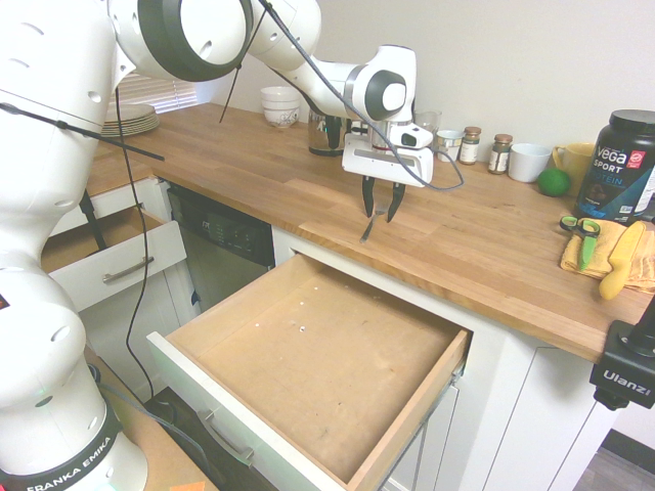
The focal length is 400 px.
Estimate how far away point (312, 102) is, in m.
0.748
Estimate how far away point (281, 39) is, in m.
0.488
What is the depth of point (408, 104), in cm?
76.6
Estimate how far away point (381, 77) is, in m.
0.665
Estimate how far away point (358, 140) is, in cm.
84.2
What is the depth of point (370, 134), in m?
0.797
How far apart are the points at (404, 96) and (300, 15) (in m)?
0.293
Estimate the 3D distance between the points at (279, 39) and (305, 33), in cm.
3.5
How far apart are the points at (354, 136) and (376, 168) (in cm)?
8.5
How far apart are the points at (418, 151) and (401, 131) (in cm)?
5.0
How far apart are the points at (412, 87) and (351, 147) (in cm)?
17.6
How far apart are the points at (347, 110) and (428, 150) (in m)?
0.185
